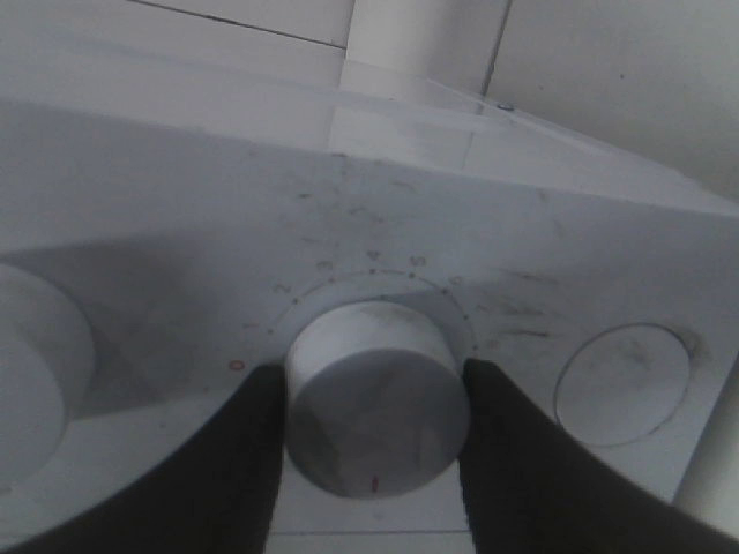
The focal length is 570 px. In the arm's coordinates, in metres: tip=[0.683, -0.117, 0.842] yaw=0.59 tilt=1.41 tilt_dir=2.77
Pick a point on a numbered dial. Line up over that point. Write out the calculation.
Numbered dial: pixel (375, 347)
Spot straight below the gripper: (370, 404)
Offset right in the image ≈ 0.021 m
Offset up in the image ≈ 0.003 m
Image right, in the arm's axes = (cos(yaw), sin(yaw)) = (cos(0.59), sin(0.59)) = (0.831, 0.556)
Image up, in the arm's axes = (-sin(yaw), cos(yaw)) = (-0.556, 0.831)
Move = offset right × image right + offset up × image up = 0.021 × (0.831, 0.556) + 0.003 × (-0.556, 0.831) = (0.016, 0.014) m
Target = tip + move = (0.683, -0.117) + (0.016, 0.014) = (0.699, -0.103) m
Length of the move = √(0.016² + 0.014²) = 0.021 m
Lined up to begin with (within 0.02 m)? 0.021 ≥ 0.02, so no
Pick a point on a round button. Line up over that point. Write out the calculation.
Round button: pixel (631, 387)
Spot straight below the gripper: (370, 404)
Offset right in the image ≈ 0.003 m
Offset up in the image ≈ 0.009 m
Image right, in the arm's axes = (cos(yaw), sin(yaw)) = (cos(0.59), sin(0.59)) = (0.831, 0.556)
Image up, in the arm's axes = (-sin(yaw), cos(yaw)) = (-0.556, 0.831)
Move = offset right × image right + offset up × image up = 0.003 × (0.831, 0.556) + 0.009 × (-0.556, 0.831) = (-0.003, 0.009) m
Target = tip + move = (0.683, -0.117) + (-0.003, 0.009) = (0.680, -0.108) m
Length of the move = √((-0.003)² + 0.009²) = 0.009 m
Lined up to begin with (within 0.02 m)? 0.009 < 0.02, so yes
